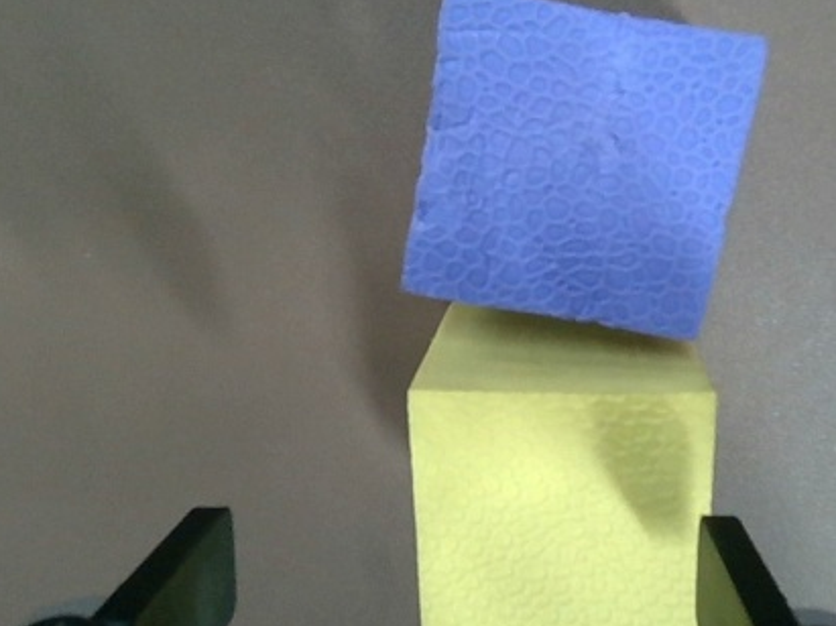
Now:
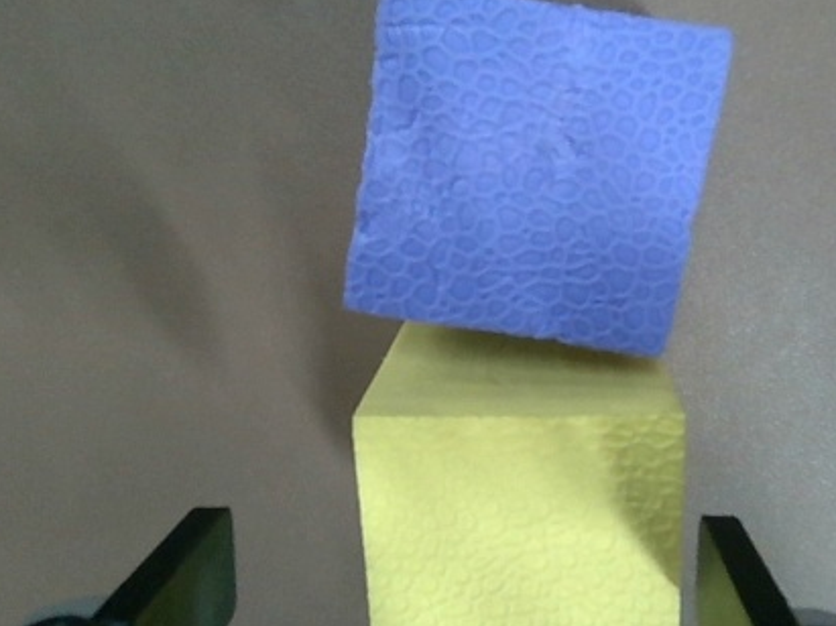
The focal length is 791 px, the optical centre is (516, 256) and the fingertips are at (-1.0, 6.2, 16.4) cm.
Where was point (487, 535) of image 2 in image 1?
[529, 503]
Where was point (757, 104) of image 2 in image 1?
[787, 106]
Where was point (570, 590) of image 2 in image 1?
[605, 557]
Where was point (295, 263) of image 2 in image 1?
[345, 249]
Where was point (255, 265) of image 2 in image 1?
[309, 250]
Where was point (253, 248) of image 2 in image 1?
[307, 235]
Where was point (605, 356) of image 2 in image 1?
[641, 340]
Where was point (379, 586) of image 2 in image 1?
[428, 549]
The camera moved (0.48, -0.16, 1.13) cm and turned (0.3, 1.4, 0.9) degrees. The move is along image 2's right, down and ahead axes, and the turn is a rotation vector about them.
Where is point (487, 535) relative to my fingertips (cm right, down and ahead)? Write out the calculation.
Same point in image 1: (529, 503)
Lens distortion: small
Corrected for the turn = (529, 503) rotated by (-0.3, -1.4, -0.9) degrees = (514, 507)
Shift in y = 507 − 535 = -28 px
Pixels from centre = 507 − 256 = 251 px
Depth = (focal length × move down − pixels from centre × move ahead) / shift = (791 × (-0.16) − 251 × 1.13) / (-28) = (-126.56 − 283.63) / (-28) = -410.19 / (-28) = 14.6 cm
Right of the camera = (x − centre x) × depth / focal length = (487 − 516) × 14.6 / 791 = -0.5 cm
Down from the camera = (y − centre y) × depth / focal length = (535 − 256) × 14.6 / 791 = 5.1 cm
From the fingertips = (right, down, depth) − fingertips = (-0.5, 5.1, 14.6) − (-1.0, 6.2, 16.4) = (0.5, -1.1, -1.8) cm
Between the fingers? maybe
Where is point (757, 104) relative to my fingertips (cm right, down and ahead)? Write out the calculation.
Same point in image 1: (787, 106)
Lens distortion: small
Corrected for the turn = (787, 106) rotated by (-0.3, -1.4, -0.9) degrees = (763, 107)
Shift in x = 763 − 757 = 6 px, too small to triangulate
Depth ≈ 18.9 cm
Right of the camera = (x − centre x) × depth / focal length = (757 − 516) × 18.9 / 791 = 5.8 cm
Down from the camera = (y − centre y) × depth / focal length = (104 − 256) × 18.9 / 791 = -3.6 cm
From the fingertips = (right, down, depth) − fingertips = (5.8, -3.6, 18.9) − (-1.0, 6.2, 16.4) = (6.8, -9.8, 2.5) cm
Between the fingers? no
